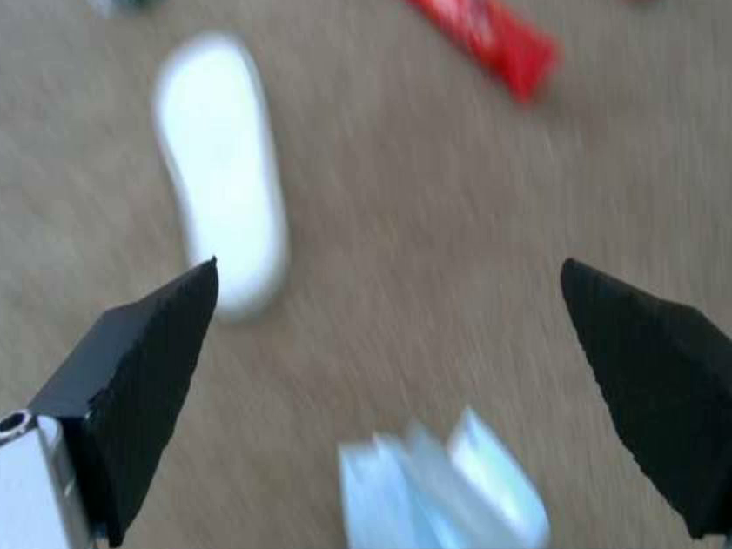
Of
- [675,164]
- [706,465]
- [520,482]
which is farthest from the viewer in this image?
[675,164]

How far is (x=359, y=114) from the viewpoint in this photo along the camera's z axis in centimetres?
40.6

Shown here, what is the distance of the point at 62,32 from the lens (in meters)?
0.466

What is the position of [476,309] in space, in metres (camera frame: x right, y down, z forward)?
(0.082, 0.020, 0.316)

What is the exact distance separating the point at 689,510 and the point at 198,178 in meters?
0.335

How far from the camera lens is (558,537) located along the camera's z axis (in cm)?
25.0

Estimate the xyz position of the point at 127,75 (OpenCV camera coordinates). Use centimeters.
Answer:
(-25.3, -15.8, 43.4)

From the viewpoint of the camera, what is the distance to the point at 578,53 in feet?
1.457

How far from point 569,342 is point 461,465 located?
11.0 centimetres

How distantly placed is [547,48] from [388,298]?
0.275 m

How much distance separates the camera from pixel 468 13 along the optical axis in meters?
0.443

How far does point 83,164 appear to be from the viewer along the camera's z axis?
14.95 inches

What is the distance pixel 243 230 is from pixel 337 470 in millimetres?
150

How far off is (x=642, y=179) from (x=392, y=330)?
25.0 centimetres

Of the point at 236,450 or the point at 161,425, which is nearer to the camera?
the point at 161,425

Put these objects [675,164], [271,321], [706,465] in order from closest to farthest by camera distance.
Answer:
[706,465], [271,321], [675,164]

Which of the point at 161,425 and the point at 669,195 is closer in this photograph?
the point at 161,425

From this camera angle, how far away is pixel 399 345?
303 millimetres

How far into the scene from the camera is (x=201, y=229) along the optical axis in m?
0.320

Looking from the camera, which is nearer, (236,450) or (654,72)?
(236,450)

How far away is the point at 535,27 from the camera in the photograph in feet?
1.523

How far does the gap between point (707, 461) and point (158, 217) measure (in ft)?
1.219

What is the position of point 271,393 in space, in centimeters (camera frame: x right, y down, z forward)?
(-6.6, 6.2, 28.8)
